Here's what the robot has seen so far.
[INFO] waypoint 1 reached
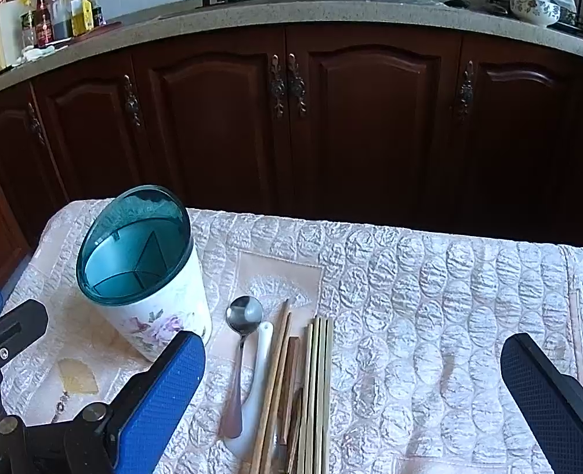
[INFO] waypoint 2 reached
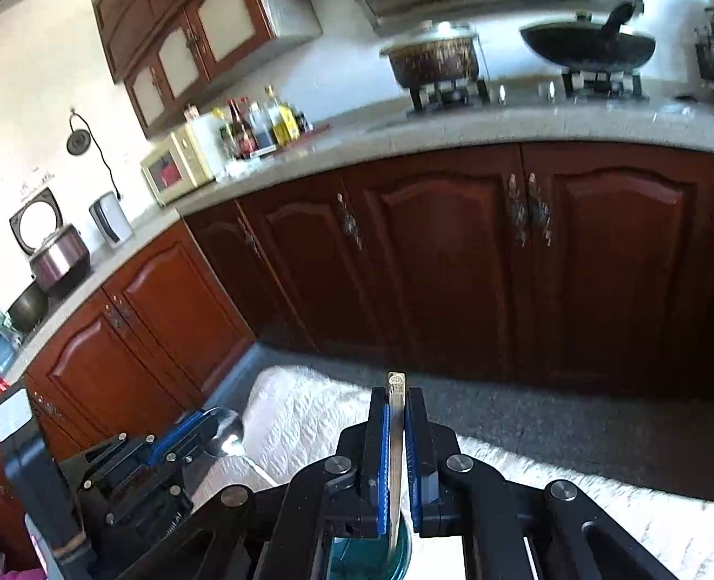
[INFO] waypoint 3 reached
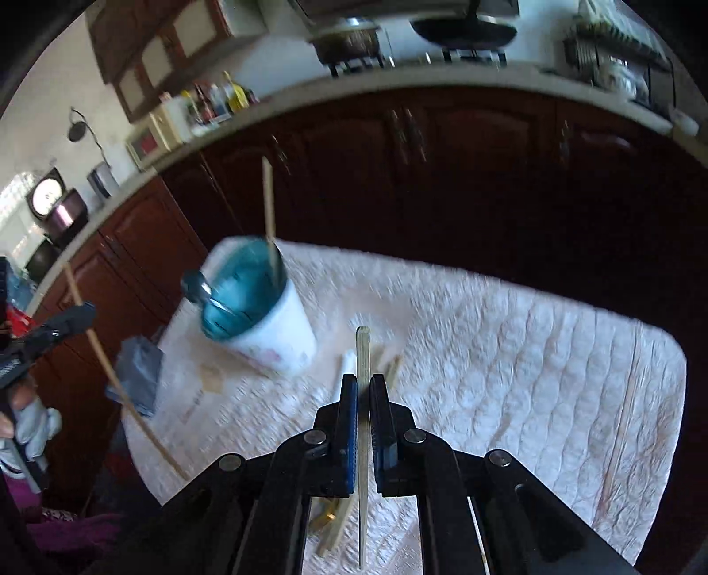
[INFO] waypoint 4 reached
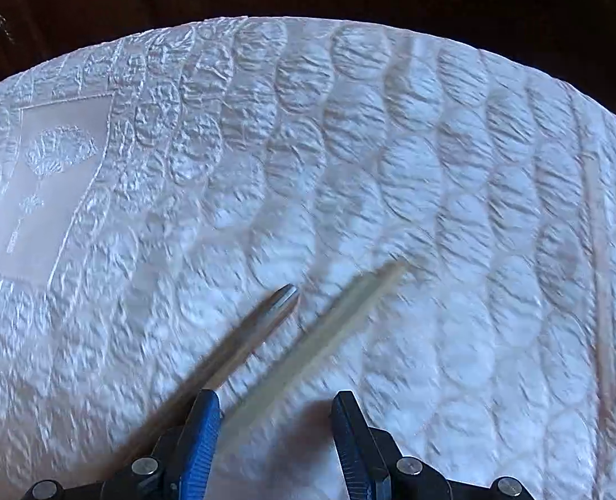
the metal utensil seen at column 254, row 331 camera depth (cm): 13.4
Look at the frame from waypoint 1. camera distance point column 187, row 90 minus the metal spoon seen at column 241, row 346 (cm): 45.8
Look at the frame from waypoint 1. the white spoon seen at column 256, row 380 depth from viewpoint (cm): 31.9
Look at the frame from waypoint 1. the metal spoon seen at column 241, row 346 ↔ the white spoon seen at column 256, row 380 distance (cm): 4.4
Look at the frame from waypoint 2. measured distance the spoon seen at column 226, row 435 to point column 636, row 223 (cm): 69.5
